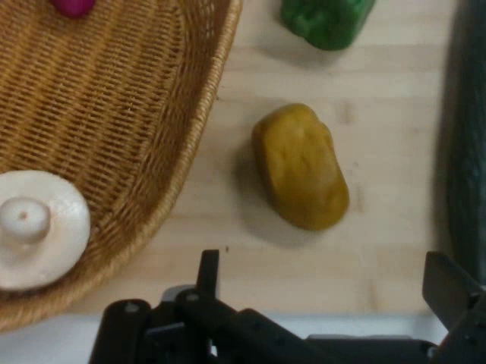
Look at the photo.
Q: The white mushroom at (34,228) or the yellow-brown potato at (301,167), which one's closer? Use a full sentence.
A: Comparing how far the yellow-brown potato at (301,167) and the white mushroom at (34,228) are from the camera, the nearer is the white mushroom.
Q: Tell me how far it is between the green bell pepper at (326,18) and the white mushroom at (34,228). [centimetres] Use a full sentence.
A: The estimated distance from the white mushroom at (34,228) to the green bell pepper at (326,18) is 25cm.
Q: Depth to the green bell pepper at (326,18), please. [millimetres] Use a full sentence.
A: Looking through the camera, the green bell pepper at (326,18) is about 353mm away.
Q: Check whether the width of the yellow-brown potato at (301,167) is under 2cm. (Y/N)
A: N
